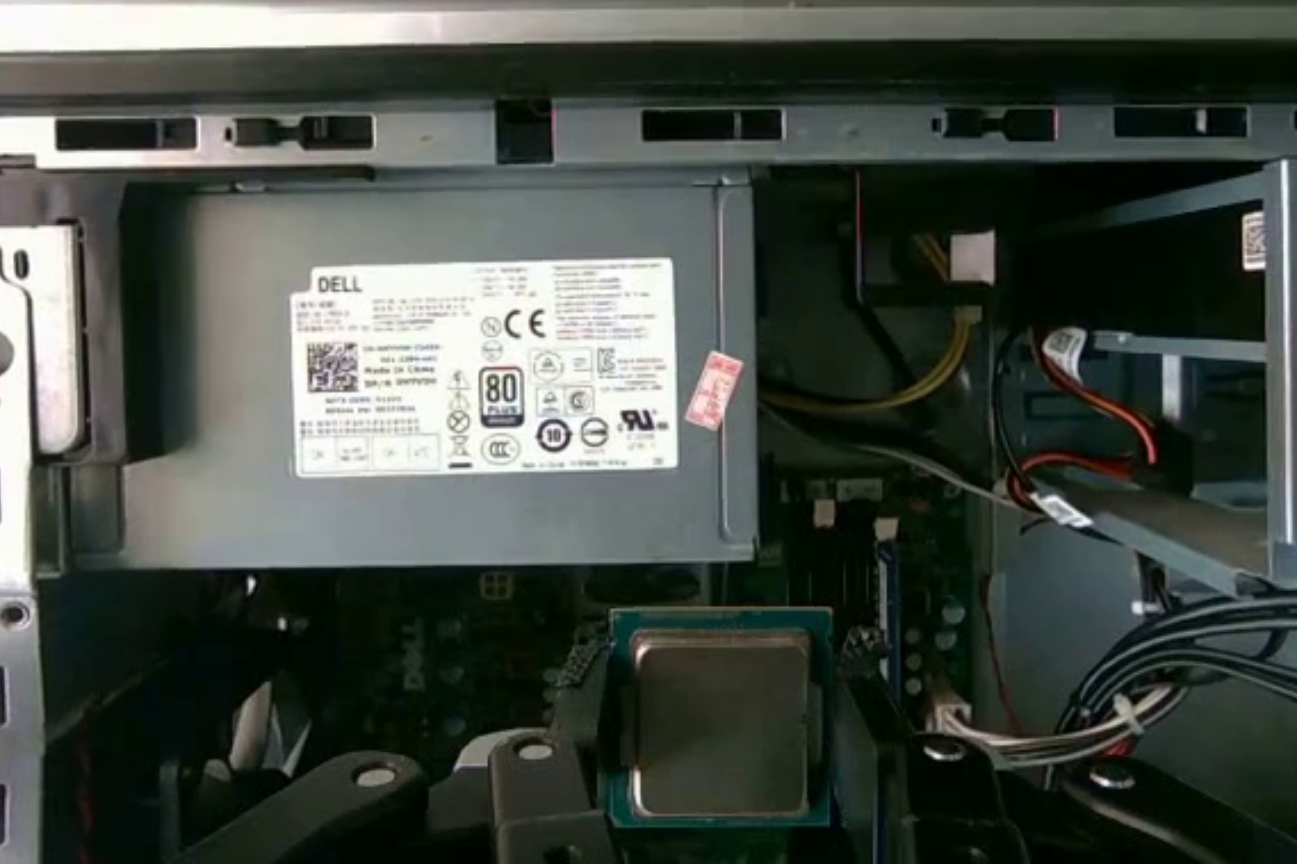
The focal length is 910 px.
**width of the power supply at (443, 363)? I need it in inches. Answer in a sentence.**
The true width of the power supply at (443, 363) is 3.0 inches.

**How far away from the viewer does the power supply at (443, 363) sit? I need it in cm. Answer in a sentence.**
The camera is separated from the power supply at (443, 363) by 18.2 centimeters.

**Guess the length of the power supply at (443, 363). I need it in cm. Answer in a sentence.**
At full length, the power supply at (443, 363) measures close to 12.2 centimeters.

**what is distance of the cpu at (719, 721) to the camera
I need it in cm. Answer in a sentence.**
In this image, the depth of the cpu at (719, 721) is roughly 15.0 centimeters.

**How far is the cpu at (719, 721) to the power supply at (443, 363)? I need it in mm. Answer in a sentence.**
The actual distance between the cpu at (719, 721) and the power supply at (443, 363) is close to 86 millimeters.

